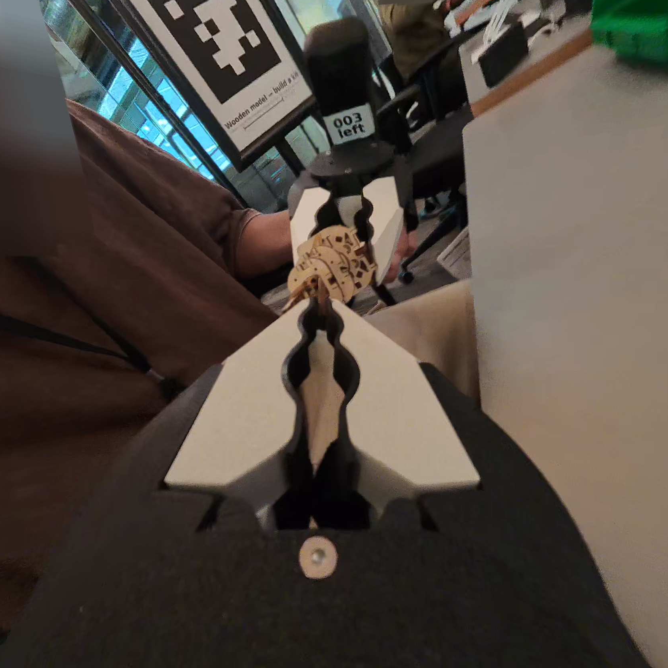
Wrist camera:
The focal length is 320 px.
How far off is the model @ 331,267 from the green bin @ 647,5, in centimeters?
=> ~59.3 cm
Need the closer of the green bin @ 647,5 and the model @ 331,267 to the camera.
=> The closer one is the model.
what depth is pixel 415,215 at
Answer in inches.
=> I'd say 10.2 in.
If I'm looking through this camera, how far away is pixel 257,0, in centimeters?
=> 53.0 cm or so.
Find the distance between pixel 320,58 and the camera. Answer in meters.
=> 0.220 m from the camera.
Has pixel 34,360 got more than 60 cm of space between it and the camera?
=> no
